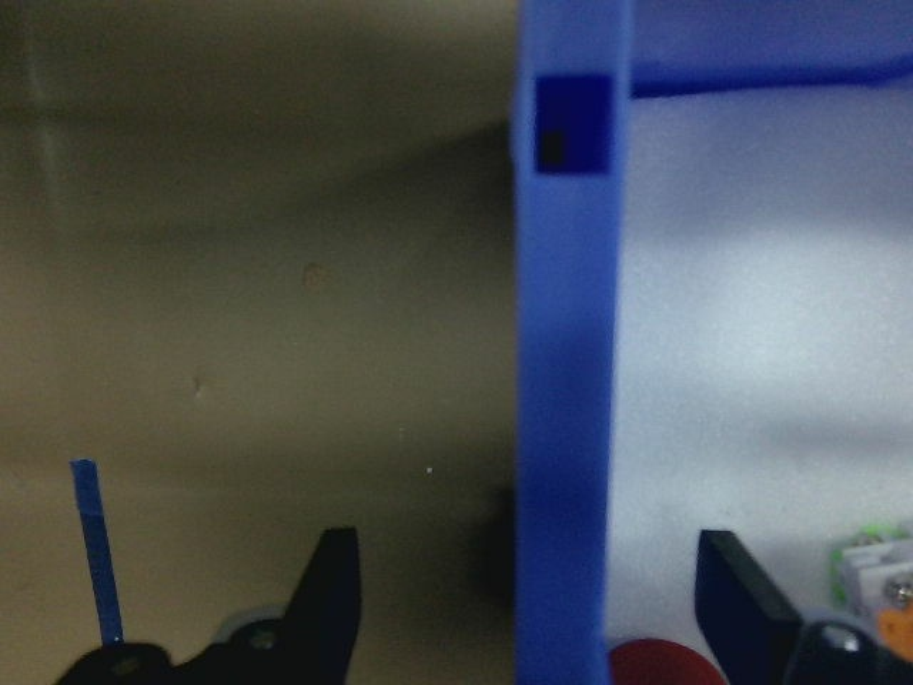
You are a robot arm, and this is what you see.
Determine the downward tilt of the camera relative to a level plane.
75 degrees.
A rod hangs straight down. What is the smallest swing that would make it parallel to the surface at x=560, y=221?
84 degrees.
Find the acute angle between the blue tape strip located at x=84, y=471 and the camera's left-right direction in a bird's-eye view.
88 degrees.
